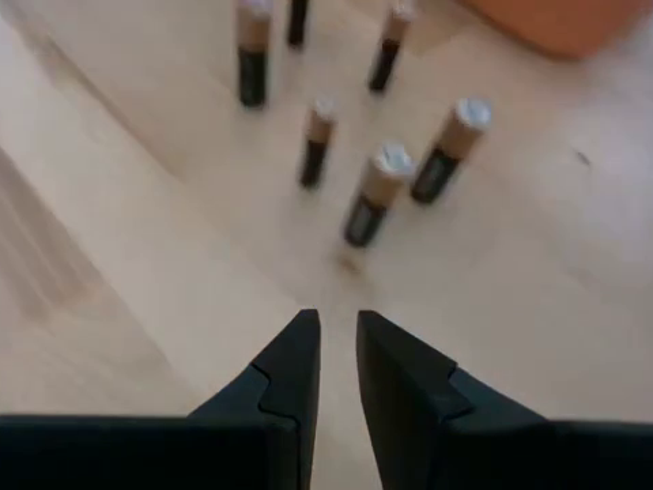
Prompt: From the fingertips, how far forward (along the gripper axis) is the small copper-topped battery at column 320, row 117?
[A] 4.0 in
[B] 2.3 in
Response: [B]

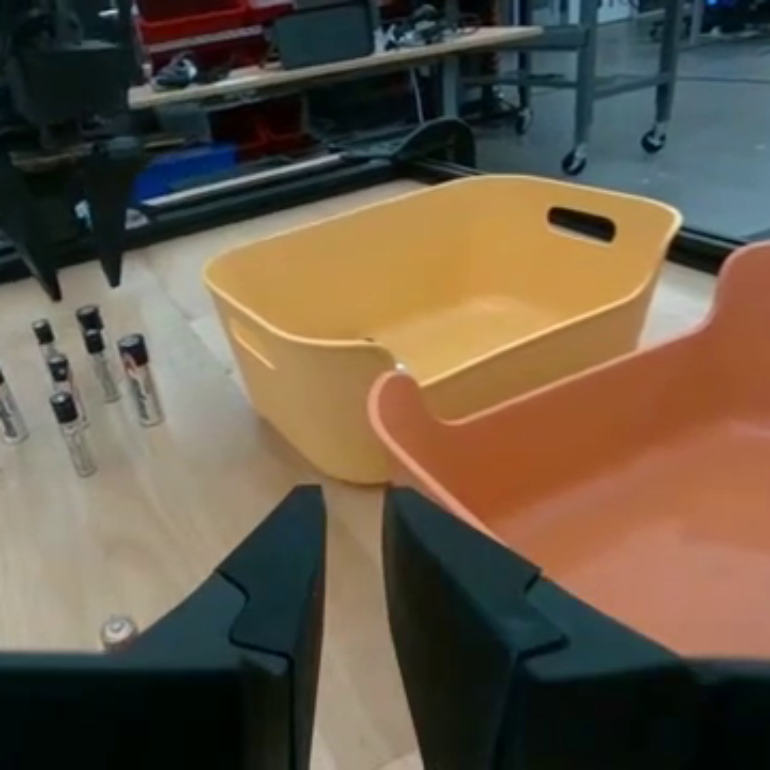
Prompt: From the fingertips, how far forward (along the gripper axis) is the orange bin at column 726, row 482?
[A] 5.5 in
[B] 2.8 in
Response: [A]

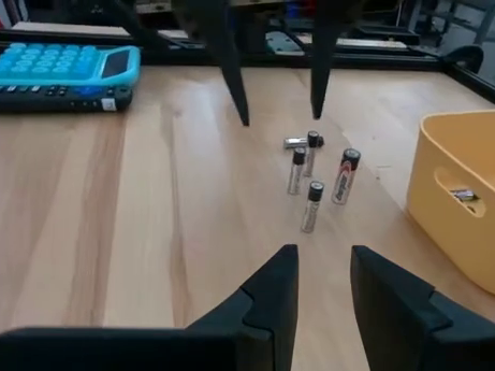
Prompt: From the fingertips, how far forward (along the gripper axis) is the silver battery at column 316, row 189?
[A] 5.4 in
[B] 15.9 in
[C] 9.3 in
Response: [A]

